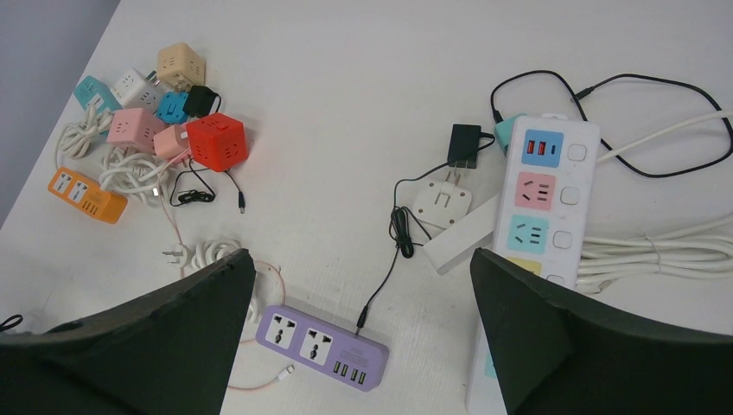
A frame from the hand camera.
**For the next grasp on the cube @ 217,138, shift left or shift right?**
left

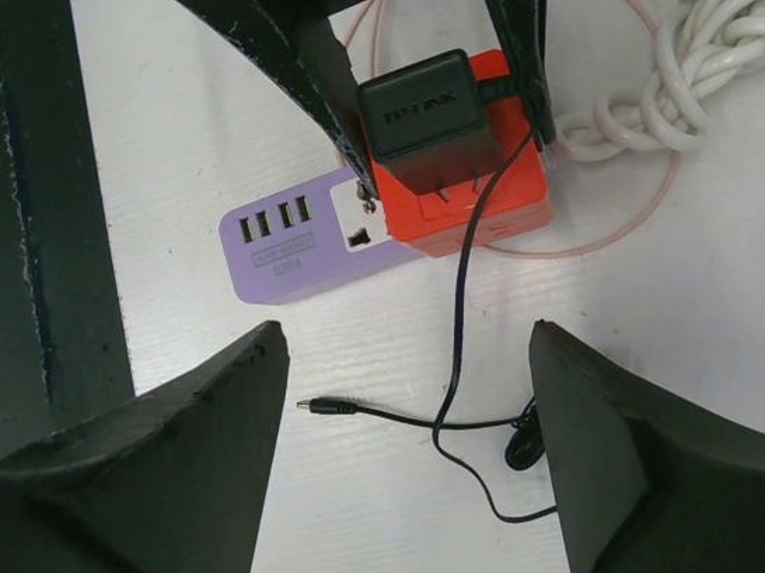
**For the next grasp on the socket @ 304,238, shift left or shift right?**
left

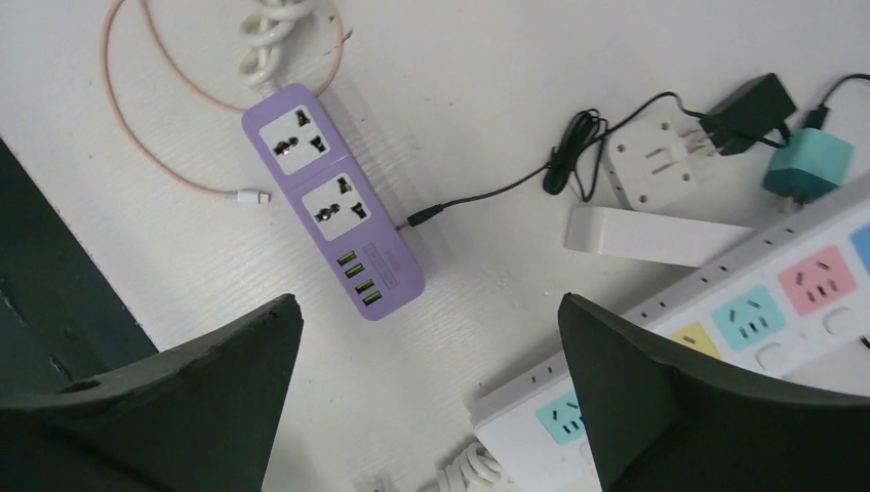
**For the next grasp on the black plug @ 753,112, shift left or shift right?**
right

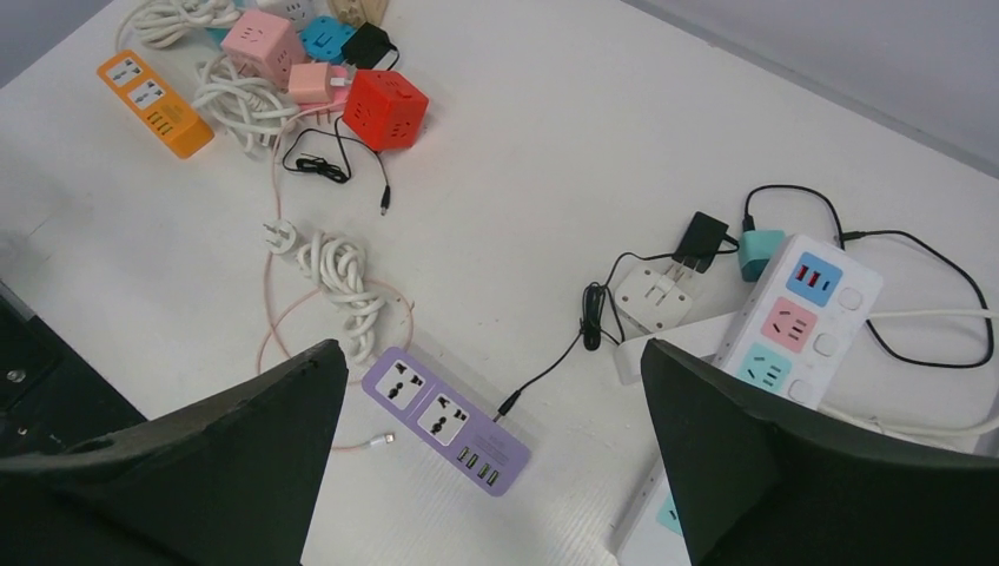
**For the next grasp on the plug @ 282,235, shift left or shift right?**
left

